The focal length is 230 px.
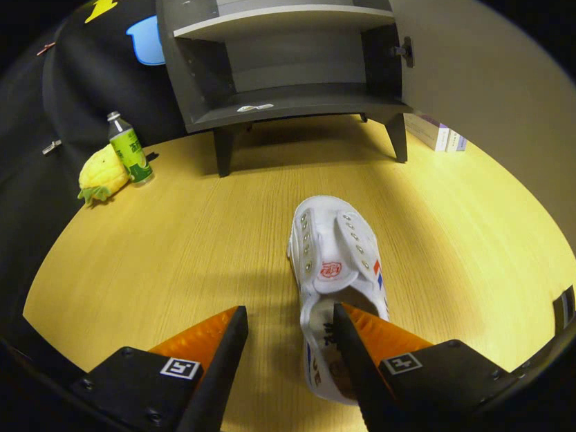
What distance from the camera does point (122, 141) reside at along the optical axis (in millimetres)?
365

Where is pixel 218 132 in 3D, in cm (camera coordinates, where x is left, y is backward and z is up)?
(12.2, -36.1, 16.8)

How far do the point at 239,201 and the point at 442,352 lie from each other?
313mm

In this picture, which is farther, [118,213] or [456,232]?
[118,213]

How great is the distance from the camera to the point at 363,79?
0.461 meters

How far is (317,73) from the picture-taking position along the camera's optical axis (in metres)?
0.462

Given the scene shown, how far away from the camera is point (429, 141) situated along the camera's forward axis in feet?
1.236

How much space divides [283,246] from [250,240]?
0.042 m

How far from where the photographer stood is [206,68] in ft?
1.076

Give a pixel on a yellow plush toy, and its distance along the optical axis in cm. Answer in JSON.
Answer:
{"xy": [102, 176], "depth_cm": 39.7}

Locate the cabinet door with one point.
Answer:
(463, 82)

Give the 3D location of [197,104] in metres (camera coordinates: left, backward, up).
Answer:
(0.152, -0.316, 0.214)

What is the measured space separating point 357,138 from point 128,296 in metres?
0.511

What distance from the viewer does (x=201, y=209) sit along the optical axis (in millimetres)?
328

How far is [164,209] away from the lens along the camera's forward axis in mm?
349

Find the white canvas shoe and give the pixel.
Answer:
(335, 262)

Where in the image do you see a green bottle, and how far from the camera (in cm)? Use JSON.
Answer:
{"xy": [128, 148], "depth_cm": 38.3}

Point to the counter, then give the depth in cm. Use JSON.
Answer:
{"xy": [152, 262], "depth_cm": 25.5}

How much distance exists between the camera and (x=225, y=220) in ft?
0.981

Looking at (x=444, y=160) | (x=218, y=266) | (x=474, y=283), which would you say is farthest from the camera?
(x=444, y=160)

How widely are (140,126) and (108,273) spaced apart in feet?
2.159

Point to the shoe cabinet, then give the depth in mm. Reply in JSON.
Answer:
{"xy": [283, 61], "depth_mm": 439}

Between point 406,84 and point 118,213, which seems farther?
point 118,213
